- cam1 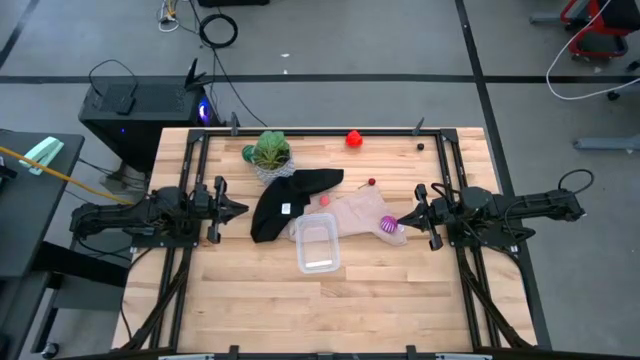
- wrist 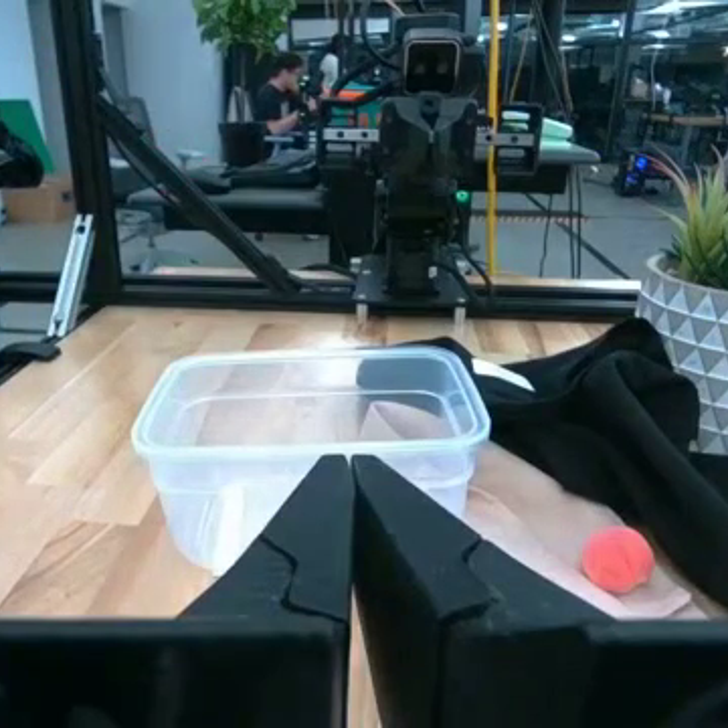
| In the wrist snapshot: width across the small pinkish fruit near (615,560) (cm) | 3.4 |
